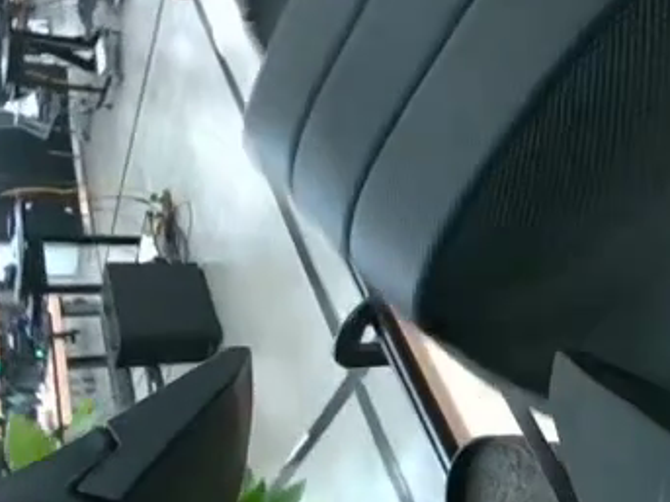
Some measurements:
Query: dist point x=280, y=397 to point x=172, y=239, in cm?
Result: 205.3 centimeters
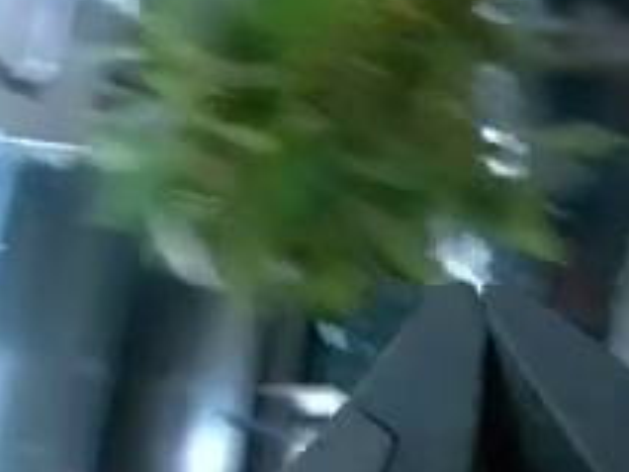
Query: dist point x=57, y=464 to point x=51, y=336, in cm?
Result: 42.7 centimeters
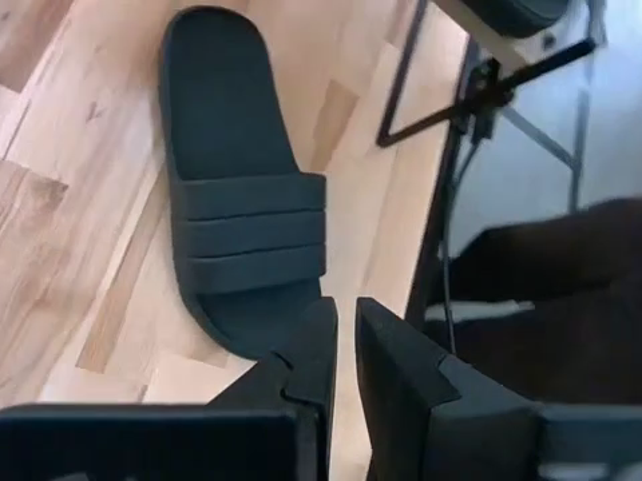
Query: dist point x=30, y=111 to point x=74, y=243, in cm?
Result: 8.6 centimeters
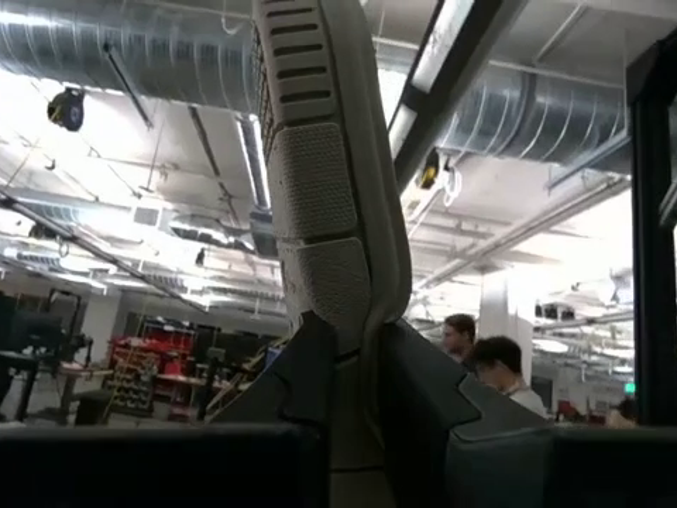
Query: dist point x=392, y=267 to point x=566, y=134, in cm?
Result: 255.5 centimeters
